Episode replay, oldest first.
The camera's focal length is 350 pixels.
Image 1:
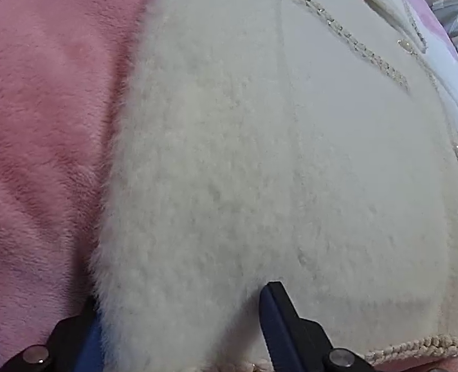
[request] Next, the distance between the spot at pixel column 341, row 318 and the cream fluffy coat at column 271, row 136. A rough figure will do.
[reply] 0.08 m
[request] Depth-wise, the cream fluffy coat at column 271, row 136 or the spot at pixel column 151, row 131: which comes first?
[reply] the spot at pixel column 151, row 131
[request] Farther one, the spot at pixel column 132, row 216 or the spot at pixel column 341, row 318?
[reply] the spot at pixel column 341, row 318
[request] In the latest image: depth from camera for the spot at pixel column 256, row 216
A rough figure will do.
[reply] 0.12 m
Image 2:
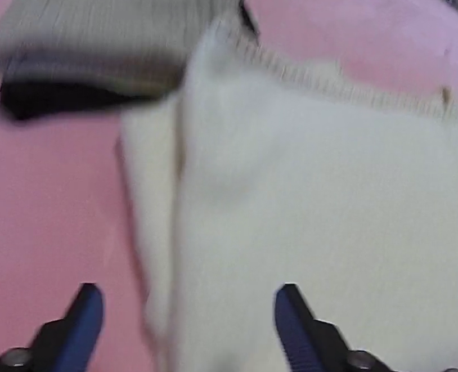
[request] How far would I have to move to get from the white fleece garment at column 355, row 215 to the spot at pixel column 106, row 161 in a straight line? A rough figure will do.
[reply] 0.19 m
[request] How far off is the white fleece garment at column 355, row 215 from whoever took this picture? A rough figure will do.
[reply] 0.24 m
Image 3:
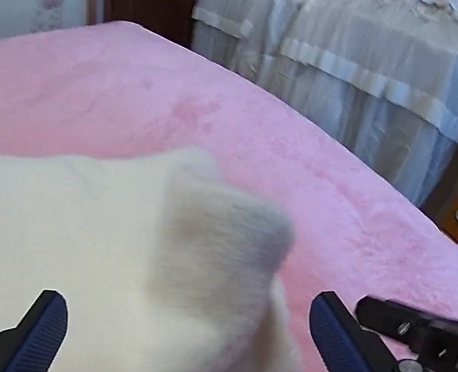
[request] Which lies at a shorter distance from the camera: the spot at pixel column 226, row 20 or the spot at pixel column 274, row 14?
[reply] the spot at pixel column 274, row 14
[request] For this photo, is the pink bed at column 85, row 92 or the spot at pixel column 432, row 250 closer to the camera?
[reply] the spot at pixel column 432, row 250
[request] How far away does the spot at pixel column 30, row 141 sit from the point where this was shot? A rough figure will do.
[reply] 0.45 m
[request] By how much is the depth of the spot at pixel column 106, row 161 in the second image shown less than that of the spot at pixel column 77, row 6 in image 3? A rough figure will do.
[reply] 1.45 m
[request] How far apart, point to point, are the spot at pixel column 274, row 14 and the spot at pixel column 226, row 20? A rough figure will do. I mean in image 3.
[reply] 0.39 m
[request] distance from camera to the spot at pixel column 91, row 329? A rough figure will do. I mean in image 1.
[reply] 0.08 m
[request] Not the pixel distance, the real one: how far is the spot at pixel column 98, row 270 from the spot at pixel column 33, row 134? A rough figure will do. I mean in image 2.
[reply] 0.15 m
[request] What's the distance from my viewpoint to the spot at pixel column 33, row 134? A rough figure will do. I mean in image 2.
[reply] 0.26 m
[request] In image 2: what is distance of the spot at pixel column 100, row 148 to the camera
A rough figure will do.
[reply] 0.26 m
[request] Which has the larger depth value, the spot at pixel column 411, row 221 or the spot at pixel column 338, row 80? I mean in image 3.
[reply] the spot at pixel column 338, row 80
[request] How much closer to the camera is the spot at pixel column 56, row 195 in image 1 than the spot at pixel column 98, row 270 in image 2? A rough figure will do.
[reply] 0.11 m
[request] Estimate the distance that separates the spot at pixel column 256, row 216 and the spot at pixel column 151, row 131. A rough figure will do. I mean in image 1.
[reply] 0.05 m
